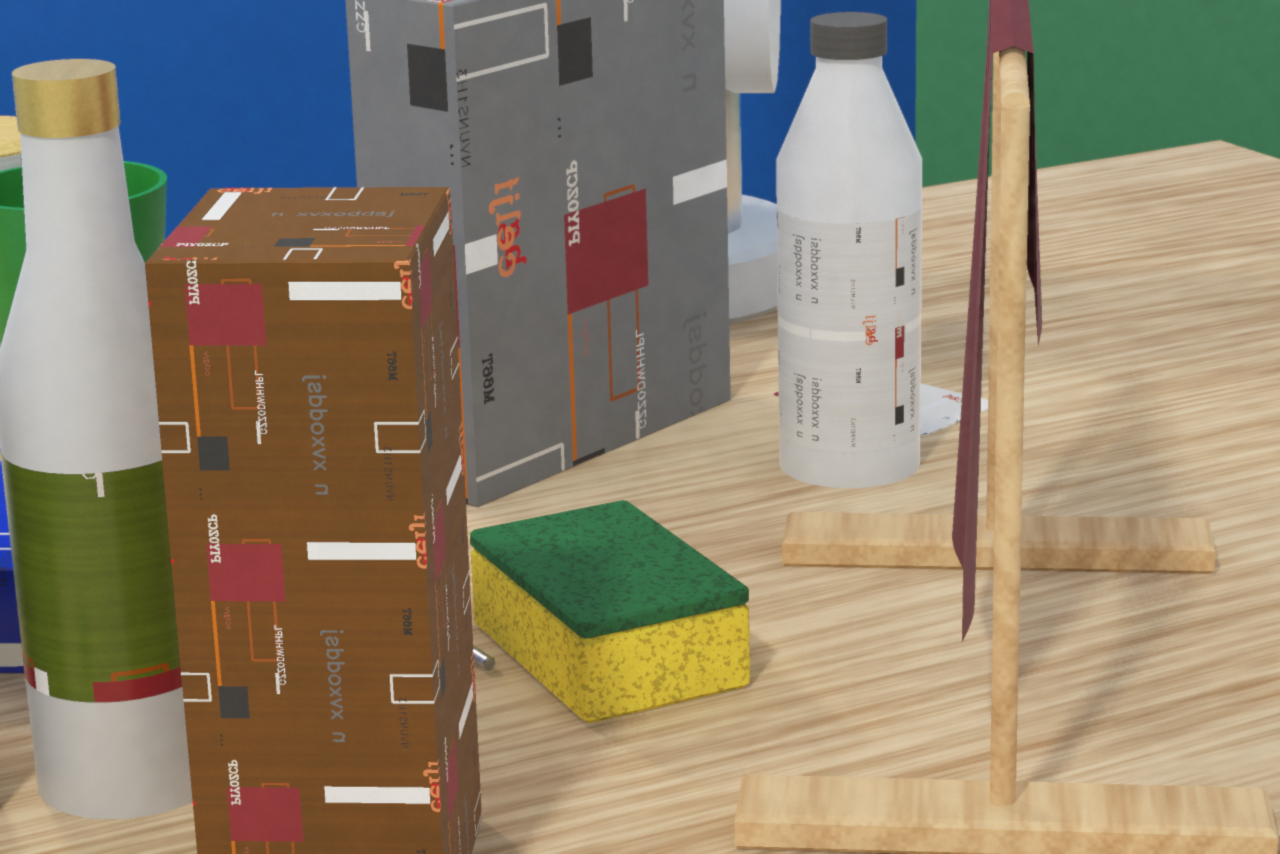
Q1. For this image, determine the depth of the bottle at column 849, row 269.
[1] 1097 millimetres
[2] 2187 millimetres
A1. [1] 1097 millimetres

Q2. Work out how far point column 202, row 352 is from the bottle at column 849, row 269.
[1] 232 millimetres
[2] 734 millimetres
[3] 413 millimetres
A2. [3] 413 millimetres

Q3. Camera-to-box at column 318, row 519 range?
[1] 1242 millimetres
[2] 752 millimetres
A3. [2] 752 millimetres

